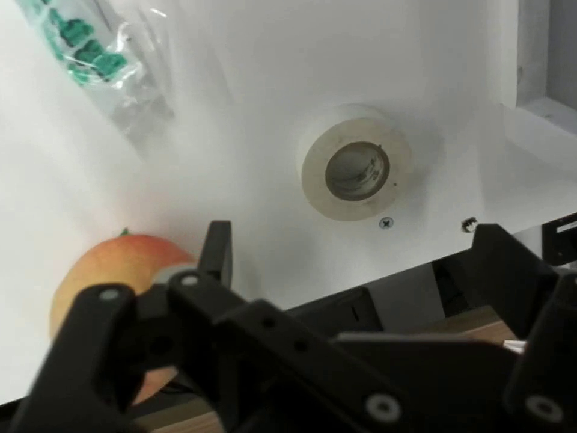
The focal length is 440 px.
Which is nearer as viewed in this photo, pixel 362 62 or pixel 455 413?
pixel 455 413

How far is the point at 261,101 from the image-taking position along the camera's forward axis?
0.21 m

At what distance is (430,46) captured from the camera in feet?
0.68

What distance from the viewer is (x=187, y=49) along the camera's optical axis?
0.19 m

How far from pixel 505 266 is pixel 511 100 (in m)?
0.11

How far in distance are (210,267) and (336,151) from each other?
0.357ft

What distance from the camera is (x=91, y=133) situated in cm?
20.2

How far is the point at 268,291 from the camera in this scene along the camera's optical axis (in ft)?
0.87

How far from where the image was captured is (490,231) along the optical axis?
0.15 metres

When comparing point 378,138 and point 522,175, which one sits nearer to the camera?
point 378,138

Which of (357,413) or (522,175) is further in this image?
(522,175)

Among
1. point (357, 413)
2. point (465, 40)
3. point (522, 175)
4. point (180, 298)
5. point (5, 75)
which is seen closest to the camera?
point (357, 413)

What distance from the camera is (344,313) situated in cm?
29.1

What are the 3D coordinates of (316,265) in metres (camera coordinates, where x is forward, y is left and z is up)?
(0.260, -0.016, -0.029)

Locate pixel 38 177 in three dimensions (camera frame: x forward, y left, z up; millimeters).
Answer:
(208, 121, 19)

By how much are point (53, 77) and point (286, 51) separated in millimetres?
103

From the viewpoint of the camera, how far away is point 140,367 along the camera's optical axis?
11.1 cm

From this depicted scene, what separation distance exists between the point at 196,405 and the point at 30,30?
385mm

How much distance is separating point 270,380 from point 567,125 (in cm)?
17.8

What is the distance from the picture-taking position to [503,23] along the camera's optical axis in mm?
205

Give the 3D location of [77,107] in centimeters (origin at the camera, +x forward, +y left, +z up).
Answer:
(19.5, 9.5, 4.9)

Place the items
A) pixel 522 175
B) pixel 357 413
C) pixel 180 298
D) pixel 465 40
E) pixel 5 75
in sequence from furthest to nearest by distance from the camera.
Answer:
pixel 522 175
pixel 465 40
pixel 5 75
pixel 180 298
pixel 357 413

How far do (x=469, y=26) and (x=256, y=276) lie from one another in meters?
0.17
